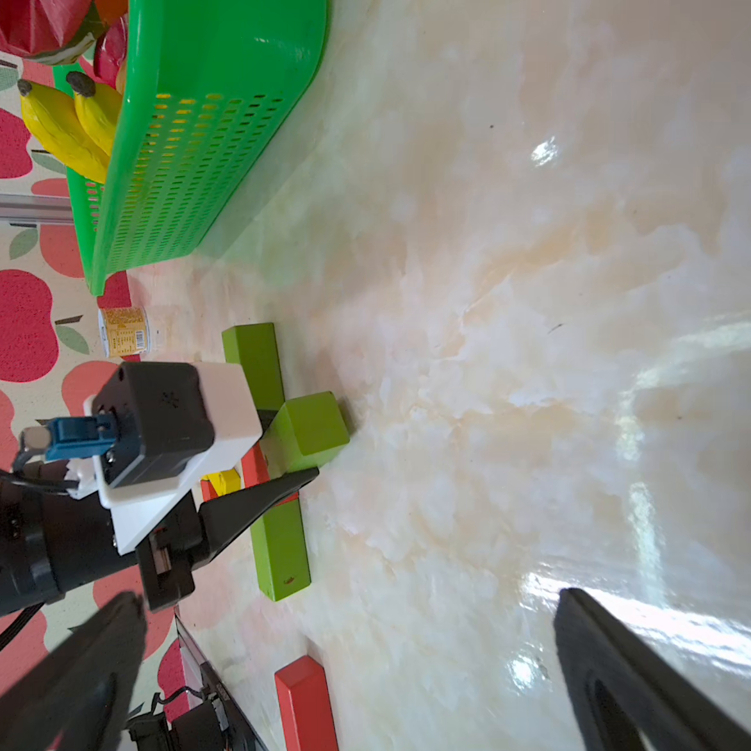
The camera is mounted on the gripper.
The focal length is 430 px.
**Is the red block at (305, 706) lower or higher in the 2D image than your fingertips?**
lower

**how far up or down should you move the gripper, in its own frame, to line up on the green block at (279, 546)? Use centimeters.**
down: 15.0 cm

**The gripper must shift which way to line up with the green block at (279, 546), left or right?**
left

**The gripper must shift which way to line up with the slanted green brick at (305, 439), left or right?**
left

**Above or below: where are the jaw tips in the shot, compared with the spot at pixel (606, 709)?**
above

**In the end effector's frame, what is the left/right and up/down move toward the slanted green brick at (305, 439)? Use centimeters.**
left: 2.2 cm, then down: 4.0 cm

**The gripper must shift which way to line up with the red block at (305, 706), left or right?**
left

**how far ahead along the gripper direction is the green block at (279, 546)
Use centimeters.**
approximately 15.7 cm

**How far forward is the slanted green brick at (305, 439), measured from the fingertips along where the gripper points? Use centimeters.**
approximately 12.2 cm

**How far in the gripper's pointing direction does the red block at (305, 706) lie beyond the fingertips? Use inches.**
approximately 4.4 in

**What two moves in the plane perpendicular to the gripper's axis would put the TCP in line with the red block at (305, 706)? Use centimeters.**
left: 2.9 cm, then down: 24.6 cm

